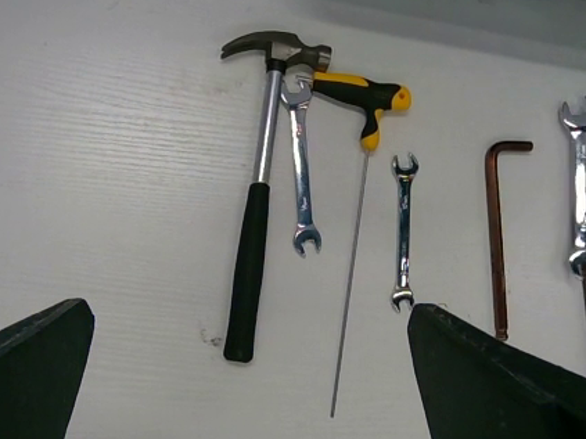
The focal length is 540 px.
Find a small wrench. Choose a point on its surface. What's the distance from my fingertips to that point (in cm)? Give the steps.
Where the fingertips would meet: pixel (249, 312), depth ≈ 14.9 cm
Small wrench: pixel (295, 103), depth ≈ 40.6 cm
Forward = object depth − fingertip depth = 40.6 − 14.9 = 25.7 cm
Right of the fingertips ≈ 2.5 cm
Down from the fingertips ≈ -12.8 cm
Straight-line distance = √(forward² + right² + down²) = √(25.7² + 2.5² + (-12.8)²) = 28.8 cm
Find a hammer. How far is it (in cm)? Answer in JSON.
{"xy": [286, 51], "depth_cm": 39.5}
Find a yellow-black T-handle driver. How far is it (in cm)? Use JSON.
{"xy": [348, 89], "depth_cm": 40.4}
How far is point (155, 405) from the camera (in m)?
0.374
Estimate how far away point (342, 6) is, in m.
0.421
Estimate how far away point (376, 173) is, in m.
0.413
